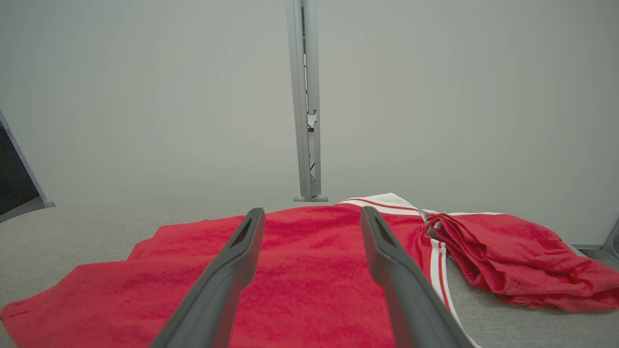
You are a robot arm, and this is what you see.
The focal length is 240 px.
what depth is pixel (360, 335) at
19.5 centimetres
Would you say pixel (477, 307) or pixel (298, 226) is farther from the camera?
Pixel (298, 226)
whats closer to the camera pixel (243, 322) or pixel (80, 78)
Pixel (243, 322)
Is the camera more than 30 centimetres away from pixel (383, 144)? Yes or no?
Yes
